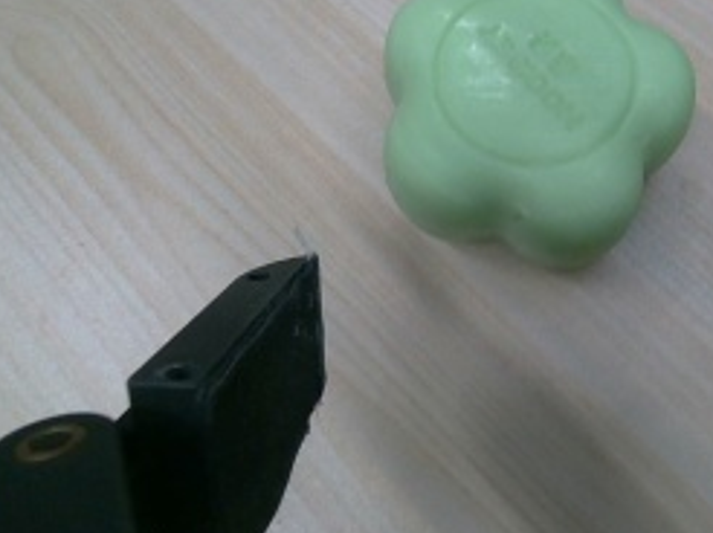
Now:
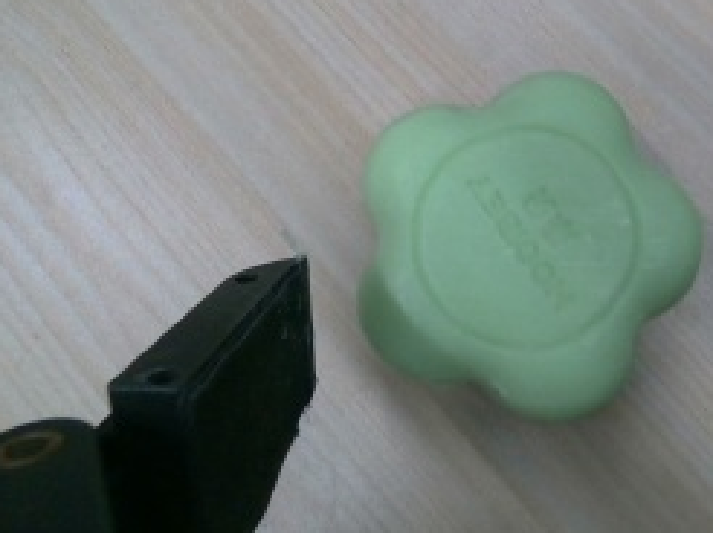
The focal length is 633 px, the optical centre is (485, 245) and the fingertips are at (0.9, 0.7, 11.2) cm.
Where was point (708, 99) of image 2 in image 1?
[691, 8]
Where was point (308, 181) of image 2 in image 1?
[331, 92]
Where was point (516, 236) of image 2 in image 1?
[526, 71]
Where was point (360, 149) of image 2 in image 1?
[379, 64]
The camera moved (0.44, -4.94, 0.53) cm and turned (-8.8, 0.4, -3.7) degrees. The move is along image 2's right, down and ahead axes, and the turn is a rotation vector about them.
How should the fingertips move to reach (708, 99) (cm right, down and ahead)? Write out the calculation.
Same point in image 1: (691, 8)
Lens distortion: small
Without the rotation = (691, 8) rotated by (8.8, -0.4, 3.7) degrees = (720, -95)
Disparity in y = -95 - 99 = -194 px
Pixels from centre = -95 - 245 = -340 px
Depth = (focal length * move down - pixels from centre * move ahead) / disparity = (633 * (-4.94) - (-340) * 0.53) / (-194) = (-3127.02 - (-180.2)) / (-194) = -2946.82 / (-194) = 15.2 cm
Right of the camera = (x - centre x) * depth / focal length = (708 - 485) * 15.2 / 633 = 5.4 cm
Down from the camera = (y - centre y) * depth / focal length = (99 - 245) * 15.2 / 633 = -3.5 cm
From the fingertips = (right, down, depth) - fingertips = (5.4, -3.5, 15.2) - (0.9, 0.7, 11.2) = (4.5, -4.2, 4.0) cm
Is that point where the fingertips would close? no
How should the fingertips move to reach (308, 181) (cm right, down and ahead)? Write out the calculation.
Same point in image 1: (331, 92)
Lens distortion: small
Without the rotation = (331, 92) rotated by (8.8, -0.4, 3.7) degrees = (332, -27)
Disparity in y = -27 - 181 = -208 px
Pixels from centre = -27 - 245 = -272 px
Depth = (focal length * move down - pixels from centre * move ahead) / disparity = (633 * (-4.94) - (-272) * 0.53) / (-208) = (-3127.02 - (-144.16)) / (-208) = -2982.86 / (-208) = 14.3 cm
Right of the camera = (x - centre x) * depth / focal length = (308 - 485) * 14.3 / 633 = -4.0 cm
Down from the camera = (y - centre y) * depth / focal length = (181 - 245) * 14.3 / 633 = -1.4 cm
From the fingertips = (right, down, depth) - fingertips = (-4.0, -1.4, 14.3) - (0.9, 0.7, 11.2) = (-4.9, -2.1, 3.1) cm
Is that point where the fingertips would close? no
